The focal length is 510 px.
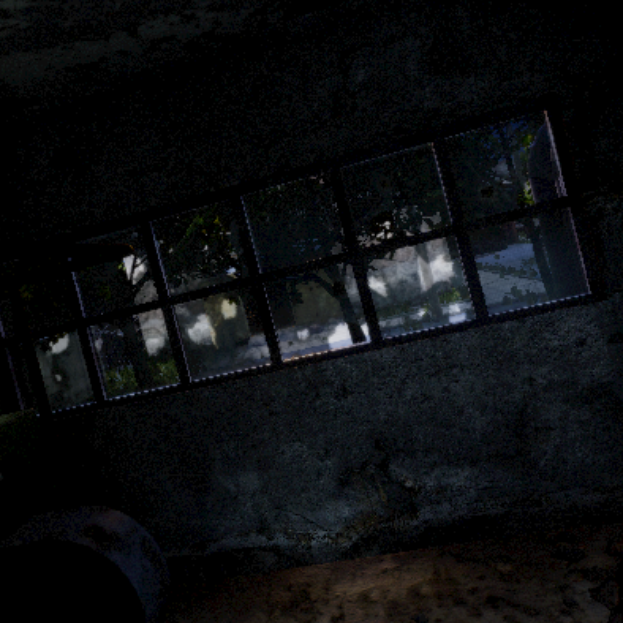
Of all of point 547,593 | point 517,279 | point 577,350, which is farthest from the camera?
point 517,279

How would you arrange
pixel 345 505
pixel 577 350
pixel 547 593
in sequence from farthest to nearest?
1. pixel 345 505
2. pixel 577 350
3. pixel 547 593

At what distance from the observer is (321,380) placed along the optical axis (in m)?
6.65

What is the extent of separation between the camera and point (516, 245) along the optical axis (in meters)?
54.5

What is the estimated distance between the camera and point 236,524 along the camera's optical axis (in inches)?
275

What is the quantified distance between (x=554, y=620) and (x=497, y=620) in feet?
1.68

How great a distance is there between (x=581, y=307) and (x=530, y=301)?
16020 mm

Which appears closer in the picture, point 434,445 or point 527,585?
point 527,585

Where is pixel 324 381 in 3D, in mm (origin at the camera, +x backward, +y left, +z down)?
(-6653, -154, 894)

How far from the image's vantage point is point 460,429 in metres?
6.59

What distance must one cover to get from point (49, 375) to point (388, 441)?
1980 cm

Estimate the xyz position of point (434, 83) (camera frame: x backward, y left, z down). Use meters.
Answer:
(-6.08, -1.47, -2.77)

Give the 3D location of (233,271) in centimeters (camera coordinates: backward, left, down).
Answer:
(-2793, 442, -228)

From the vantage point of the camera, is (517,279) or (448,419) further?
(517,279)

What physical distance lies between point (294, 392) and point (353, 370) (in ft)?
2.68

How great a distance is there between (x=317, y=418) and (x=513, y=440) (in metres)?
2.40

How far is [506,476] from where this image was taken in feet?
21.7

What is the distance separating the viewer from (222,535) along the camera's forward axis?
23.1 ft

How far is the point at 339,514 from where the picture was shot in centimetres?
686

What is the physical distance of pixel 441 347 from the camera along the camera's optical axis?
21.3ft

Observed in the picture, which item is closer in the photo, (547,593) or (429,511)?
(547,593)

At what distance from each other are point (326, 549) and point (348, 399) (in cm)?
203

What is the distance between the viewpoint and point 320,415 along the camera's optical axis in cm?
671
